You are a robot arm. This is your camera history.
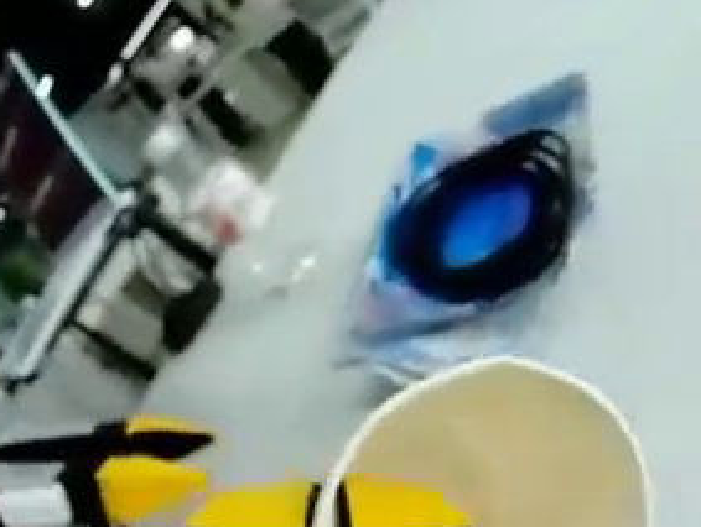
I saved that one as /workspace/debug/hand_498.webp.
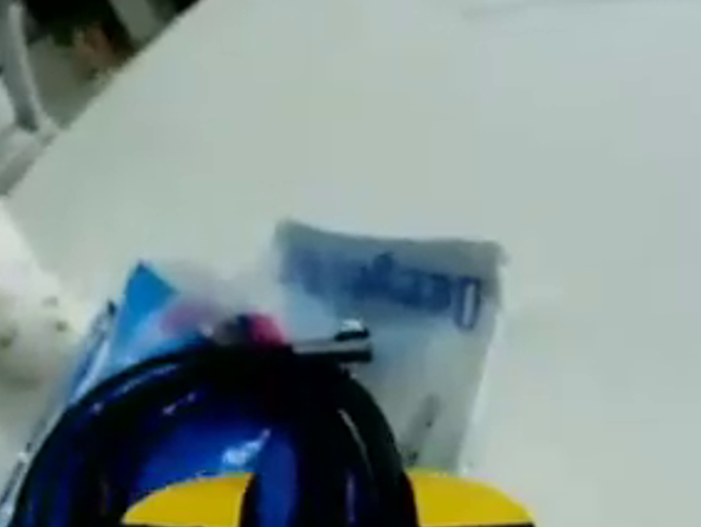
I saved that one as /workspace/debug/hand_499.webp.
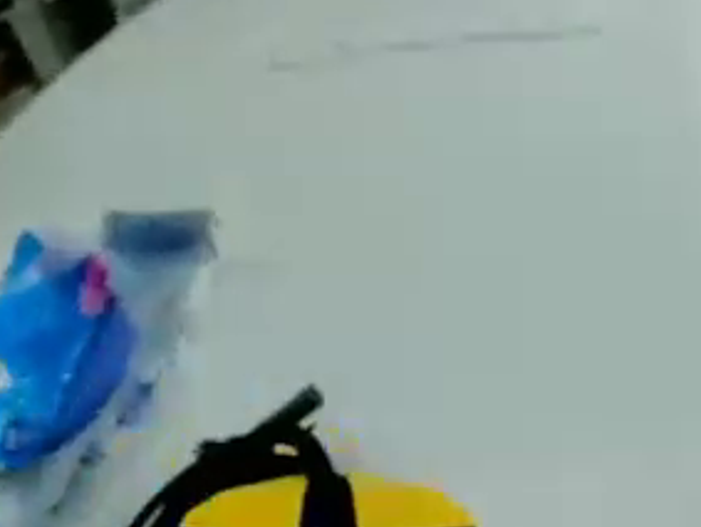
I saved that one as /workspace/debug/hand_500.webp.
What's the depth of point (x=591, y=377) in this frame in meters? Approx. 0.177 meters.
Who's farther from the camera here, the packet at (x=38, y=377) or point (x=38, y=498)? The packet at (x=38, y=377).
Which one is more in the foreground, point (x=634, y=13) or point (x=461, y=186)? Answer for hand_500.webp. Point (x=461, y=186).
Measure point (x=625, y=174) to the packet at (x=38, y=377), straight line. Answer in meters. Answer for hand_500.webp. Approx. 0.314 meters.
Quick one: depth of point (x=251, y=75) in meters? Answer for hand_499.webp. Approx. 0.395 meters.
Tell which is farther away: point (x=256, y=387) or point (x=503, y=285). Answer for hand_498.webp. Point (x=256, y=387).
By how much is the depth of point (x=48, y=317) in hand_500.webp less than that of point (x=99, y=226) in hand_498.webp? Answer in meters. 0.350 meters.
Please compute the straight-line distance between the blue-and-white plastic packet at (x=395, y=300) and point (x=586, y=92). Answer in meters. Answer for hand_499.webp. Approx. 0.151 meters.
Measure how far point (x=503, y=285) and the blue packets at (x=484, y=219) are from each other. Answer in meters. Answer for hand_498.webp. Approx. 0.055 meters.
